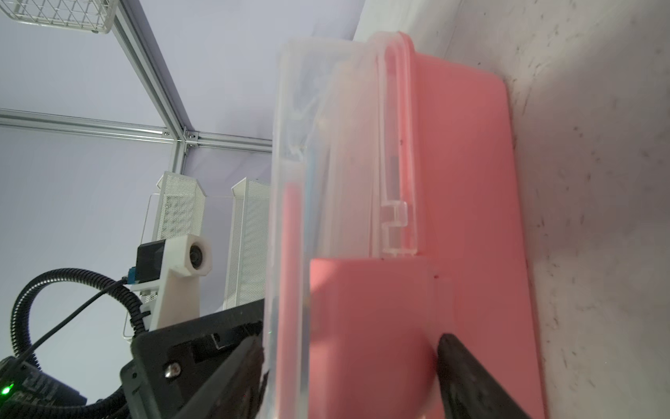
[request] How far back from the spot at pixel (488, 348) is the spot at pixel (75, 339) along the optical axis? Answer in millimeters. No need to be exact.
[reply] 522mm
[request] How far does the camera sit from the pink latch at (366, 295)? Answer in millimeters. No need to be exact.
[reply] 84mm
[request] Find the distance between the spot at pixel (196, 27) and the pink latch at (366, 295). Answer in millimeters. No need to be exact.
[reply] 595mm
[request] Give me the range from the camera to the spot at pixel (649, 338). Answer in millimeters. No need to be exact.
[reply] 90mm
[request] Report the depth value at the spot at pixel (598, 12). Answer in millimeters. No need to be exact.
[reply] 106mm
